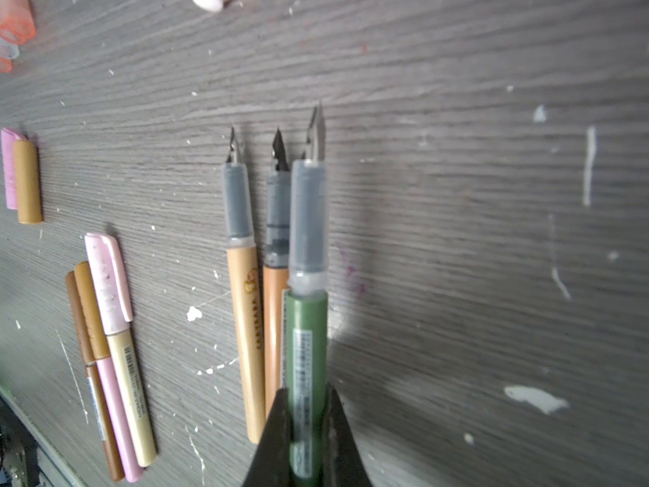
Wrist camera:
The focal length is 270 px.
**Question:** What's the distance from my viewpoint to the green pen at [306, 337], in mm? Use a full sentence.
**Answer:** The green pen at [306, 337] has a depth from the camera of 72 millimeters.

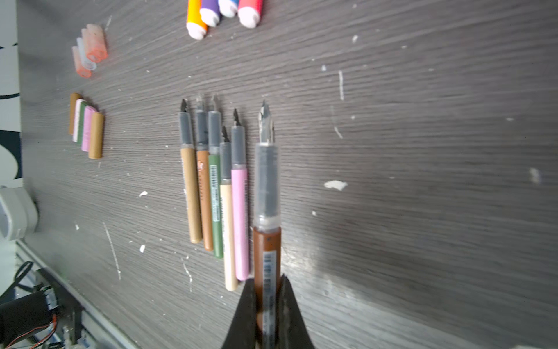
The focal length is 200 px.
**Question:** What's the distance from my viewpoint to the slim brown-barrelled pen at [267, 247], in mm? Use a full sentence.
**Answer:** The slim brown-barrelled pen at [267, 247] has a depth from the camera of 76 millimeters.

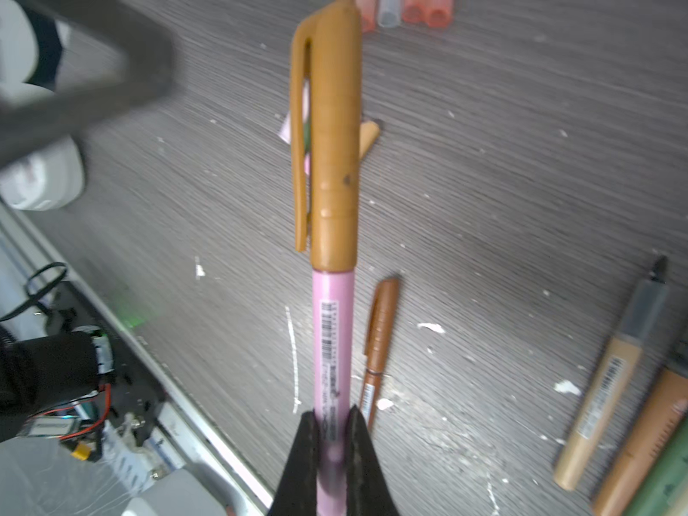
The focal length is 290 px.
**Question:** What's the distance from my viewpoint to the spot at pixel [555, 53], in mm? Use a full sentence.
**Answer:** The spot at pixel [555, 53] has a depth from the camera of 168 millimeters.

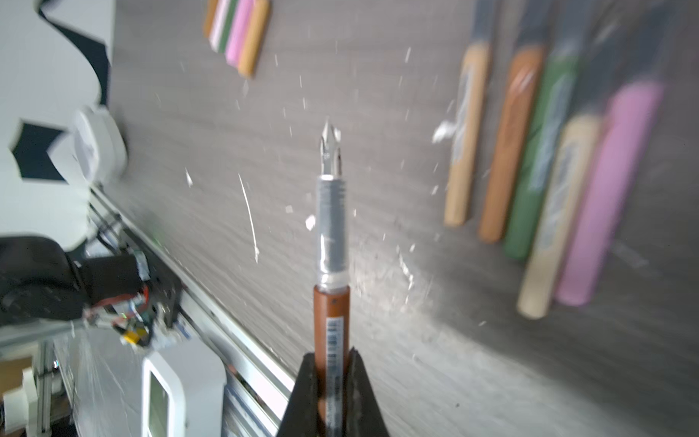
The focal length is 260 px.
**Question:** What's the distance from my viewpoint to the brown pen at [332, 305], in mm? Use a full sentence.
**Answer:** The brown pen at [332, 305] has a depth from the camera of 75 millimeters.

